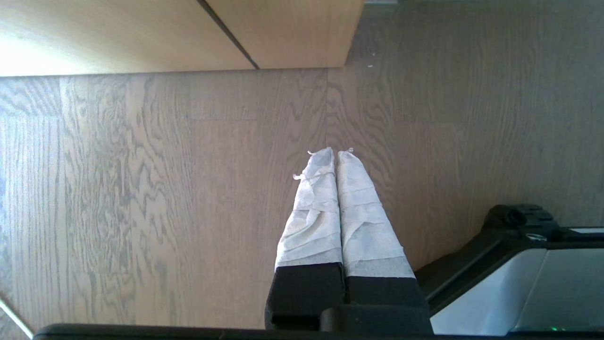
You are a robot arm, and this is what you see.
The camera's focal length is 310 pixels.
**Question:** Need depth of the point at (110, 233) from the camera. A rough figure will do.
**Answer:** Approximately 24 inches

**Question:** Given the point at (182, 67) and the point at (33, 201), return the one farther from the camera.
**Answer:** The point at (33, 201)

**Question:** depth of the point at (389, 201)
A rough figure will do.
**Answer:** Approximately 23 inches

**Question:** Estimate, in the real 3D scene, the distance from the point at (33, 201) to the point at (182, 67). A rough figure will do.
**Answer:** Approximately 17 inches

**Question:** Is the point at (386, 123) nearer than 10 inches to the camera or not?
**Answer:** No

